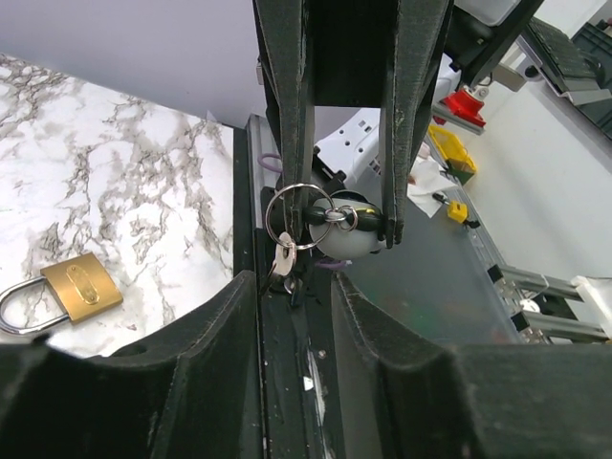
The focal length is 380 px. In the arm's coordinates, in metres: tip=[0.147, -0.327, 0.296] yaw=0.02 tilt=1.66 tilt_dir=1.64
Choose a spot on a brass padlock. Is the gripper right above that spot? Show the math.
Brass padlock: pixel (83, 289)
Spot straight below the gripper: (292, 281)
Error right in the image ≈ -0.122 m
Error up in the image ≈ 0.133 m (measured in the arm's xy plane; from this camera angle, the point appears below the landing spot)
Image right, in the arm's axes = (cos(yaw), sin(yaw)) = (cos(0.02), sin(0.02)) = (1.000, 0.020)
Image up, in the arm's axes = (-sin(yaw), cos(yaw)) = (-0.020, 1.000)
Move = error right · image right + error up · image up = -0.122 · (1.000, 0.020) + 0.133 · (-0.020, 1.000) = (-0.125, 0.131) m
Target = tip + move = (0.147, -0.327) + (-0.125, 0.131) = (0.022, -0.196) m
Length of the move = √((-0.125)² + 0.131²) = 0.181 m
Lined up (within 0.02 m)? 0.181 ≥ 0.02, so no
